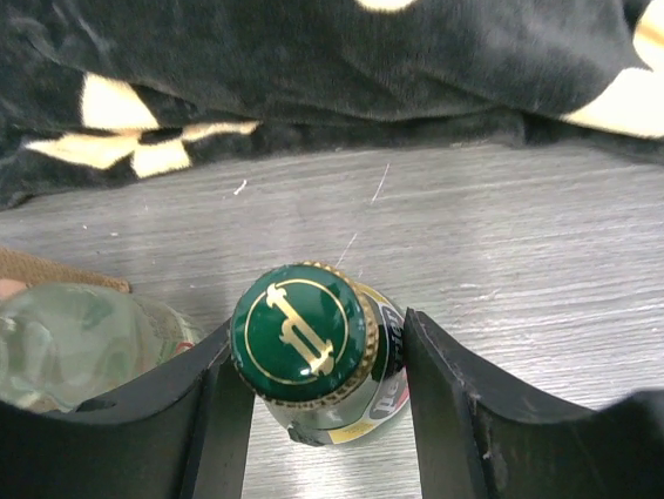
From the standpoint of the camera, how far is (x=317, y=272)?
0.105m

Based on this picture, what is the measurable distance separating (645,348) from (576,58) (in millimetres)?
173

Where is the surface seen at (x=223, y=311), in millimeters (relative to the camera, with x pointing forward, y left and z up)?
(289, 68, -39)

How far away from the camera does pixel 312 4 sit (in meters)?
0.210

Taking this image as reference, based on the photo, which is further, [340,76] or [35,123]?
[35,123]

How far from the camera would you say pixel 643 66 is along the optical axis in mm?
253

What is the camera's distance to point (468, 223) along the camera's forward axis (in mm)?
292

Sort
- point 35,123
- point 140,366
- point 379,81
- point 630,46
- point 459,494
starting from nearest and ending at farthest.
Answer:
point 459,494 → point 140,366 → point 379,81 → point 630,46 → point 35,123

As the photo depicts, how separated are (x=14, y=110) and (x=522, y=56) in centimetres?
28.6

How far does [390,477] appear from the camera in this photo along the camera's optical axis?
261 millimetres

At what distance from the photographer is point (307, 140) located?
0.975 feet

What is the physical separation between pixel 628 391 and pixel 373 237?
0.177m

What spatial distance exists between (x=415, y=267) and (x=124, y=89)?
20.5cm

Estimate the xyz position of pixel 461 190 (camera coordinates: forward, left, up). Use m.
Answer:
(0.297, -0.084, 0.038)

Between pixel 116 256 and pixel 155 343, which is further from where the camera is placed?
pixel 116 256

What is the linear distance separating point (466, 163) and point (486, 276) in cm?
7.5

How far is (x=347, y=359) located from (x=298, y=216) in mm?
208

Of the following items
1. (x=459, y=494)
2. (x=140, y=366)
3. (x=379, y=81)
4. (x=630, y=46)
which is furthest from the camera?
(x=630, y=46)

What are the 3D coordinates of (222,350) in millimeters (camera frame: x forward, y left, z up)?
(106, 25, -23)

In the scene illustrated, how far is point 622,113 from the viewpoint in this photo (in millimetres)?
238

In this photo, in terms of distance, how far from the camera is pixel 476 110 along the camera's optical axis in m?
0.272

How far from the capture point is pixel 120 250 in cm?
30.2

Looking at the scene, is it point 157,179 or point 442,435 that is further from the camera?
point 157,179
